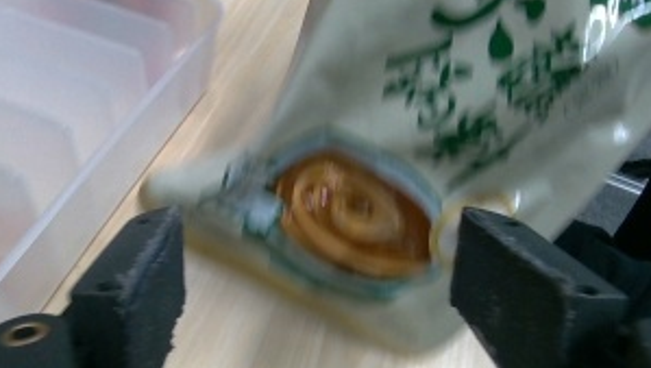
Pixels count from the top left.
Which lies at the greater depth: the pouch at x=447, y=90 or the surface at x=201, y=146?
The surface at x=201, y=146

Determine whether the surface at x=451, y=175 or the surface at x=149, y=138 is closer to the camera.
The surface at x=451, y=175

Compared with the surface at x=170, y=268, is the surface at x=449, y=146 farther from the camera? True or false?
True

